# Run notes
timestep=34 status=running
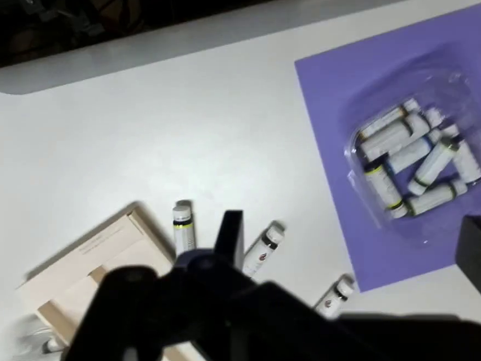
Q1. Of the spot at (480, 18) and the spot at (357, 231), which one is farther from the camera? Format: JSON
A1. {"estimate": "spot at (357, 231)"}

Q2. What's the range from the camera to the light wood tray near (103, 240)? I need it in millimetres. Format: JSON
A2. {"estimate_mm": 511}

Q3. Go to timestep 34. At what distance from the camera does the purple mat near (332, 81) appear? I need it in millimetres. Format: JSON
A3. {"estimate_mm": 475}

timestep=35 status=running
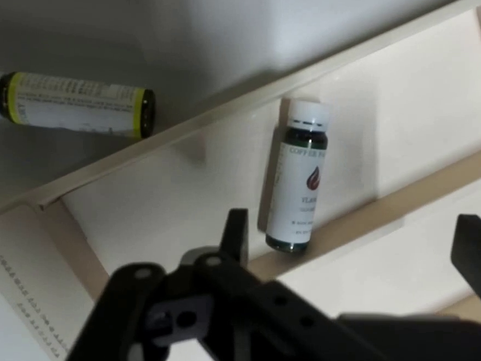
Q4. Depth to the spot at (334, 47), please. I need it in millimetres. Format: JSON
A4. {"estimate_mm": 209}

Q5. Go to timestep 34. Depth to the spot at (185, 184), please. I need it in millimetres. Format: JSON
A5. {"estimate_mm": 520}

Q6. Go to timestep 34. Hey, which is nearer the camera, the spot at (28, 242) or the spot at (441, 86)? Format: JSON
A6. {"estimate": "spot at (441, 86)"}

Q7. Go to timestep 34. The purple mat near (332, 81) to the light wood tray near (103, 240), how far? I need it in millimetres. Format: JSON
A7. {"estimate_mm": 338}

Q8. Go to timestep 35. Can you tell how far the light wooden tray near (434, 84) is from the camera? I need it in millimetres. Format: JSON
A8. {"estimate_mm": 209}

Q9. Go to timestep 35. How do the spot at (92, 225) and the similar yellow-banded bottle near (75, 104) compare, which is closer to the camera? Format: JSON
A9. {"estimate": "similar yellow-banded bottle near (75, 104)"}

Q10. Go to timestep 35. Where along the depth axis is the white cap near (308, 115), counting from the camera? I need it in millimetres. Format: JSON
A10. {"estimate_mm": 202}

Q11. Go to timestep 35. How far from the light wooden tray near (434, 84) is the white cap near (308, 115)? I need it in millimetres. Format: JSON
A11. {"estimate_mm": 73}

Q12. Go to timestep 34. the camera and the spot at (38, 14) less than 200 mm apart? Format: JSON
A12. {"estimate": false}

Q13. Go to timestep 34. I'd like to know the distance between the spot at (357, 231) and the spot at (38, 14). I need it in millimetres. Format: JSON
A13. {"estimate_mm": 442}

